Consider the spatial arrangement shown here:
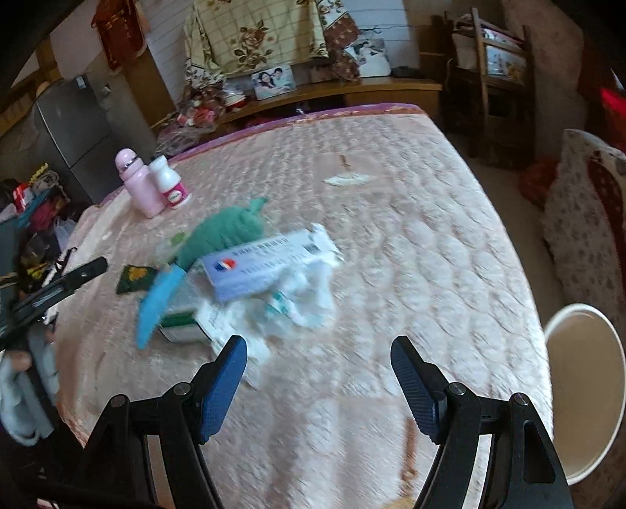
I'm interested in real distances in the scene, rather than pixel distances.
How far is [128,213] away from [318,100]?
1178mm

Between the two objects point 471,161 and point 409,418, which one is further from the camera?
point 471,161

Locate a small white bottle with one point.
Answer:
(170, 184)

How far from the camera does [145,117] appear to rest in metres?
1.293

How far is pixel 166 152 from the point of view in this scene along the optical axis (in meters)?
1.201

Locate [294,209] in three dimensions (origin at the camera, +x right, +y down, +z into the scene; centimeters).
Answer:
(-2.7, -8.8, 30.2)

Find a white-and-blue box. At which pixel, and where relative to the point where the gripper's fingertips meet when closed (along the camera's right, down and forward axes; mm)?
[266, 262], offset (-40, -49, 64)

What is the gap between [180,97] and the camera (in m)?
1.199

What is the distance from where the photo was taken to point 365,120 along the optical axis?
461 mm

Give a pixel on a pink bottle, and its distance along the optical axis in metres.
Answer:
(137, 188), 0.367 metres

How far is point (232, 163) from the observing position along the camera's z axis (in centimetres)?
46.7

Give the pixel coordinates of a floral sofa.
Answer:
(587,219)

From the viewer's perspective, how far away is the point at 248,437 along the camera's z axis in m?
0.153

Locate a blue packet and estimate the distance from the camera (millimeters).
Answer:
(159, 302), 183 millimeters

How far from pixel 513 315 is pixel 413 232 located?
0.132 metres

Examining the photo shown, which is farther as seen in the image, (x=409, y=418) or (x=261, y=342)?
(x=261, y=342)

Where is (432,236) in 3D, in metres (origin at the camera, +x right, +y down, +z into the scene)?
(0.121, -0.043, 0.225)

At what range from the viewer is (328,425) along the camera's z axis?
0.488 feet

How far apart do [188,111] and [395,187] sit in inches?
62.94

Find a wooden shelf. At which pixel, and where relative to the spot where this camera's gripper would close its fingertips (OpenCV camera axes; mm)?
(333, 90), offset (97, -1046, 883)

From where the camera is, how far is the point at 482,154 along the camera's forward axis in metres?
0.935

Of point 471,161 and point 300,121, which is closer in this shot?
point 300,121

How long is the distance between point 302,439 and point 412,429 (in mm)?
78
